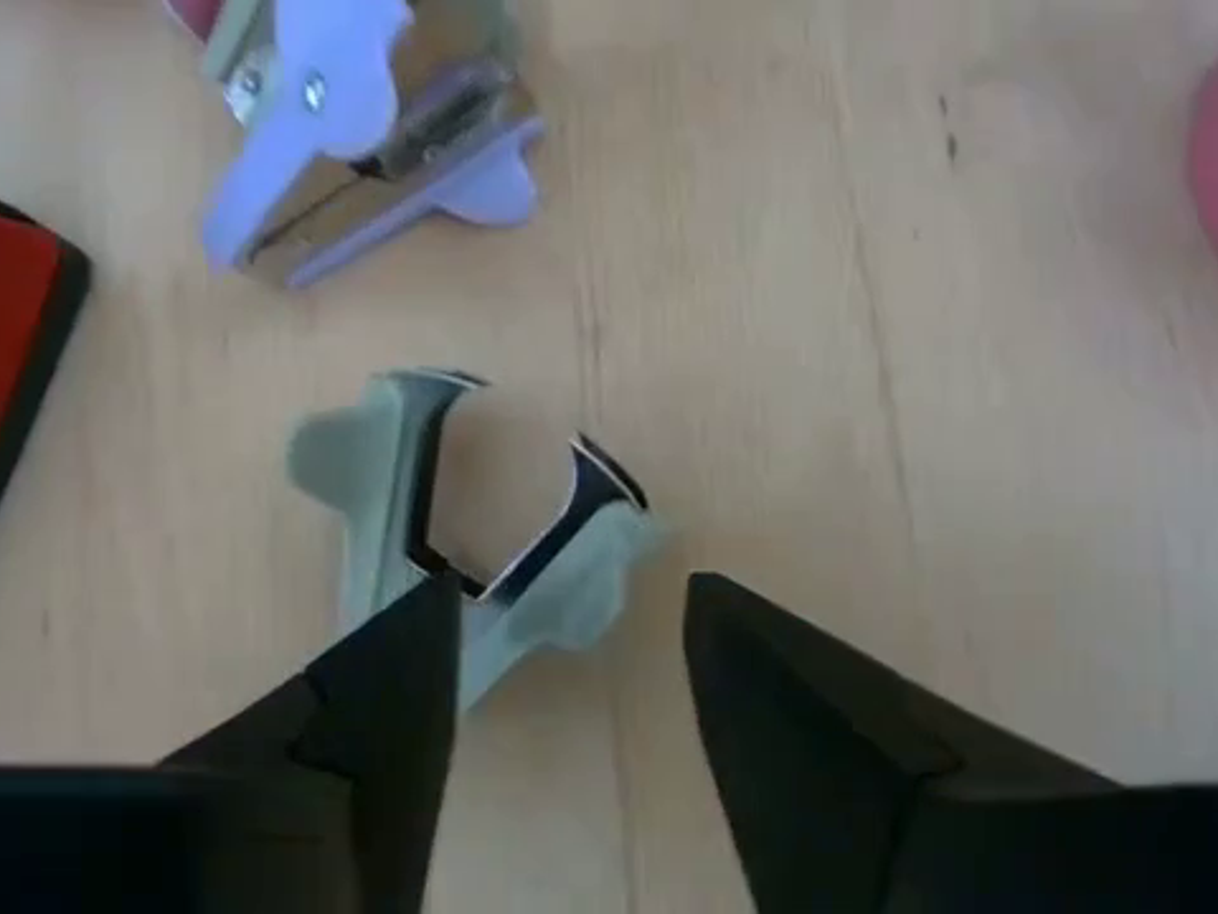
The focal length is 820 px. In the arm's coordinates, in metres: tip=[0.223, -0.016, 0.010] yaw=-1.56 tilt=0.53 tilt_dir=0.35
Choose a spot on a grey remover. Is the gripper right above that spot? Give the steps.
Grey remover: at (559, 600)
Spot straight below the gripper: (578, 606)
Gap right in the image ≈ -0.003 m
Gap up in the image ≈ 0.001 m
Image right, in the arm's axes = (cos(yaw), sin(yaw)) = (cos(-1.56), sin(-1.56)) = (0.011, -1.000)
Image up, in the arm's axes = (-sin(yaw), cos(yaw)) = (1.000, 0.011)
Move = gap right · image right + gap up · image up = -0.003 · (0.011, -1.000) + 0.001 · (1.000, 0.011) = (0.001, 0.003) m
Goal = tip + move = (0.223, -0.016) + (0.001, 0.003) = (0.224, -0.013) m
Length of the move = √(0.001² + 0.003²) = 0.003 m
Lined up (within 0.02 m)? 0.003 < 0.02, so yes
